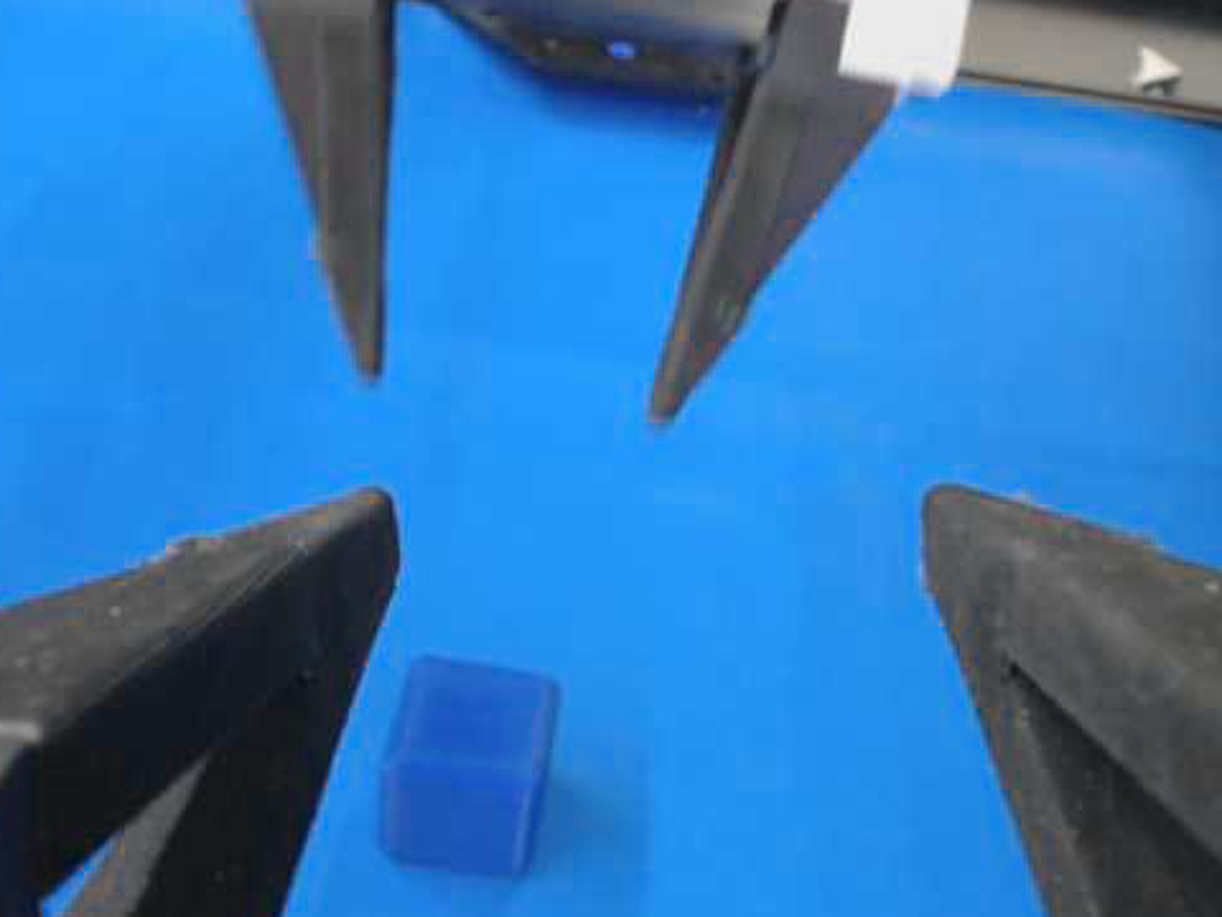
Operator: Give your best guess for how wide the block is. Answer in inches. Tell me briefly.
Robot: It's about 1.5 in across.
Operator: How far is the block from where the picture was taken, in inches? Tell me briefly.
Robot: Estimated at 15.6 in.
Operator: How far is the black frame rail from me, looking through this camera, in inches? Tell me briefly.
Robot: I'd estimate 32.6 in.
Operator: Quick check: how far is the block located at (472, 765) from the black frame rail located at (1157, 26), in inches? Tell me briefly.
Robot: 23.4 in or so.
